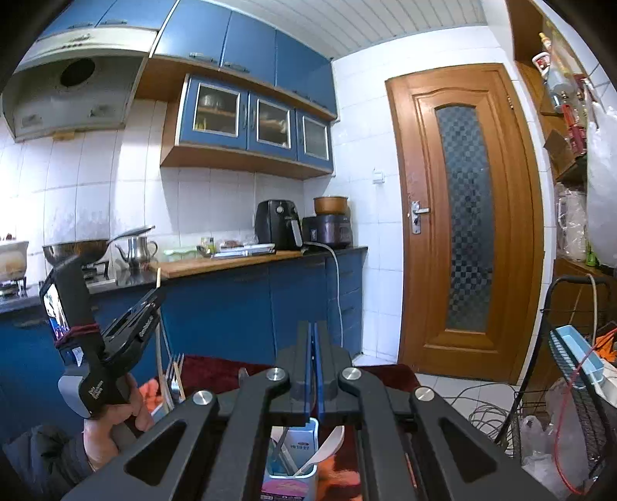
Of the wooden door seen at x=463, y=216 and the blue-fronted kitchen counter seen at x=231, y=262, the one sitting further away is the wooden door.
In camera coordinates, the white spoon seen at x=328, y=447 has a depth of 181 millimeters.
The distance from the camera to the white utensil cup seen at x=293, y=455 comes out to 218 millimeters.
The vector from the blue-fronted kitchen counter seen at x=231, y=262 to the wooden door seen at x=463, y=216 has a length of 1130 millimeters.
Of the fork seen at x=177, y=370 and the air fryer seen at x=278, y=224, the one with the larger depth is the air fryer.
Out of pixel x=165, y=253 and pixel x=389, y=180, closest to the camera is pixel x=165, y=253.
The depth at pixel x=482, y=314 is 1024 millimeters.
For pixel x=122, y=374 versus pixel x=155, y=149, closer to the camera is pixel x=122, y=374.
